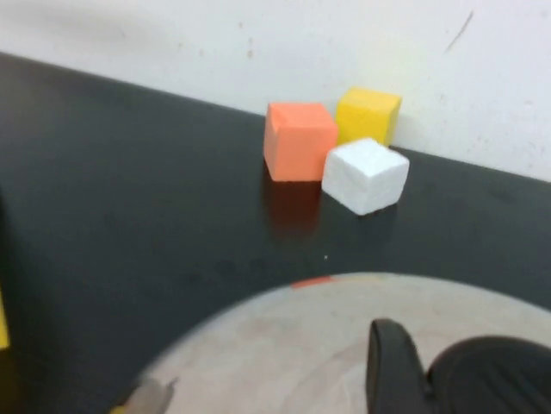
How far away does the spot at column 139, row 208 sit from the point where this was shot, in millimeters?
294 millimeters.

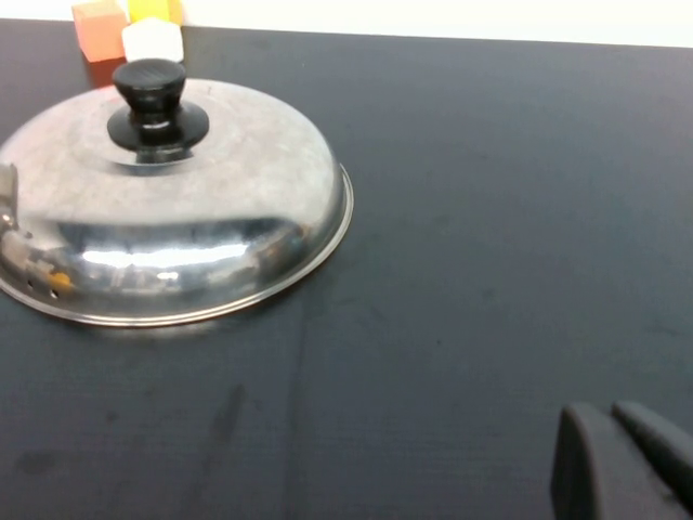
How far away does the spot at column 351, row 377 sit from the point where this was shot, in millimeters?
307 millimeters.

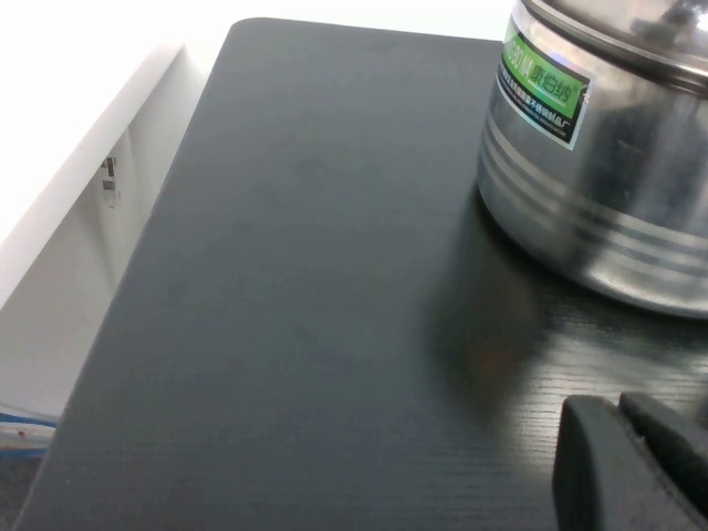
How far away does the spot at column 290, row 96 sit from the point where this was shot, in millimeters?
476 millimeters.

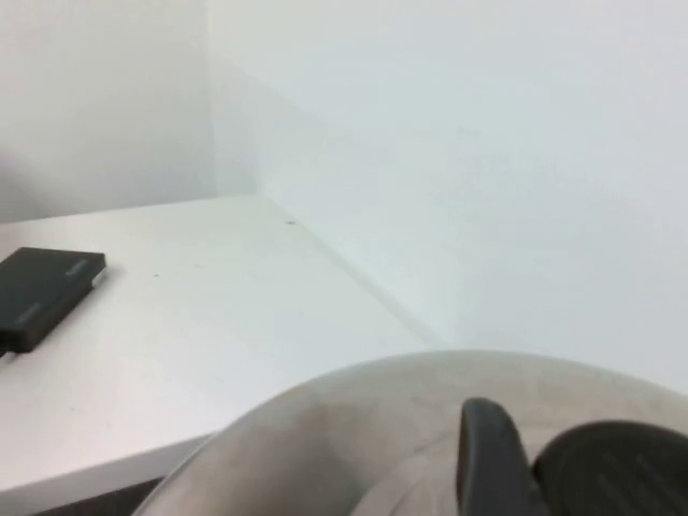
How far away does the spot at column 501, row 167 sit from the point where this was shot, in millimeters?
553 millimeters.

